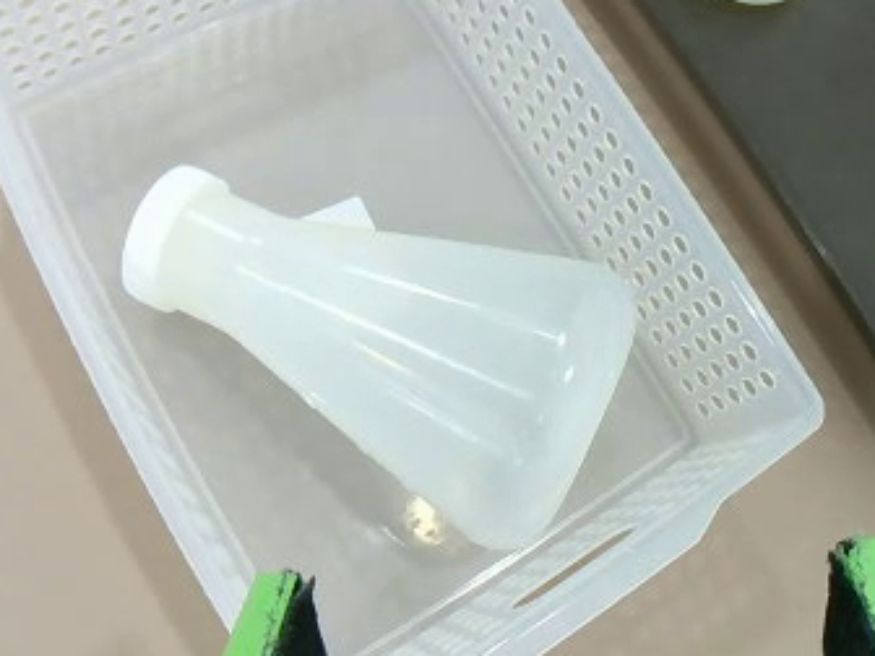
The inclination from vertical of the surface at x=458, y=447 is 53 deg.
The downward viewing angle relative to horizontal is 71 deg.
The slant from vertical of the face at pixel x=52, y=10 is 5 deg.
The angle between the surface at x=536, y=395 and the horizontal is 15 deg.
